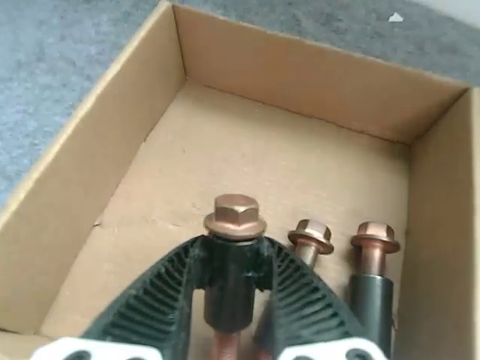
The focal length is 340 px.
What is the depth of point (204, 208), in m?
0.167
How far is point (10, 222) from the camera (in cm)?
10.7
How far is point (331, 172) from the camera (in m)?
0.181
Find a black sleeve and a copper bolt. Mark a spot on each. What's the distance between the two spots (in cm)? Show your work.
Black sleeve: at (229, 288), depth ≈ 10.9 cm
Copper bolt: at (236, 216), depth ≈ 10.5 cm
Difference across the image ≈ 2.4 cm
Depth difference = 10.9 − 10.5 = 0.4 cm
Straight-line distance = √(difference across the image² + depth difference²) = √(2.4² + 0.4²) = 2.4 cm
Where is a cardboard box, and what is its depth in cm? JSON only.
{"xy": [91, 188], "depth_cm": 14.7}
